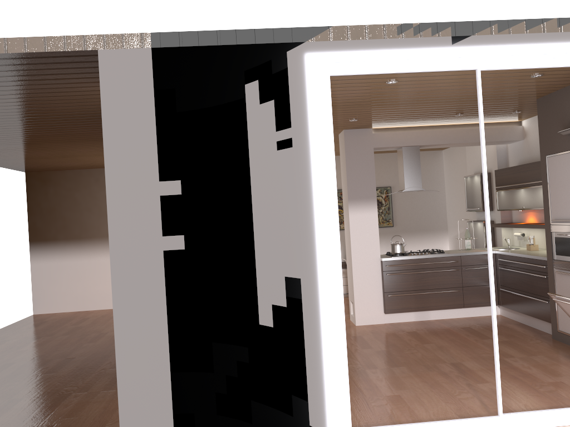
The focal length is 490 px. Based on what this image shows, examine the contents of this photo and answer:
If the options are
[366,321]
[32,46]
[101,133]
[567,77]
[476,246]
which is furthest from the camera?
[476,246]

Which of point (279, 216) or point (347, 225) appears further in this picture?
point (347, 225)

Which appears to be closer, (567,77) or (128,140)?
(128,140)

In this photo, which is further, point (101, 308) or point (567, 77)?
point (101, 308)

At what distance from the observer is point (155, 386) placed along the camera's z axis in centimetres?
319

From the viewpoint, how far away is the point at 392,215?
979cm

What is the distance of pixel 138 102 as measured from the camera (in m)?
3.21

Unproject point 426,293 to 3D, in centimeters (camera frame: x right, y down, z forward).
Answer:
(192, 109, 672)

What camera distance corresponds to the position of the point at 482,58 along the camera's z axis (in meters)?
3.39

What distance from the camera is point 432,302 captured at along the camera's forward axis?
6.75 metres

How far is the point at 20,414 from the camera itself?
166 inches

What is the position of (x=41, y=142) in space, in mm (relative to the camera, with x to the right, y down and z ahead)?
(-3124, -918, 6333)

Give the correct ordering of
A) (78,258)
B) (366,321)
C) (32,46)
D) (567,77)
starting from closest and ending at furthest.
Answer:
1. (32,46)
2. (567,77)
3. (366,321)
4. (78,258)

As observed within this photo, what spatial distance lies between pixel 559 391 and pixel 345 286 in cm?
531

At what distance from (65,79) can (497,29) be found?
10.4 ft

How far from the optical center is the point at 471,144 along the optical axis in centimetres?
714

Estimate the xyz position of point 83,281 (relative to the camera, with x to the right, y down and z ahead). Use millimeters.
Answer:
(-3844, 1299, 9404)

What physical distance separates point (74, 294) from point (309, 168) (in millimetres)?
7631

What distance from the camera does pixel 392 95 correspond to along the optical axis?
497 centimetres

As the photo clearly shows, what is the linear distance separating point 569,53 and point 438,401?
2766mm

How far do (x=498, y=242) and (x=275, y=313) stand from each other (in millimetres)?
5438

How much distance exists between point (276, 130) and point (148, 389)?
1878mm

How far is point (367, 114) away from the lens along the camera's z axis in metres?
5.82
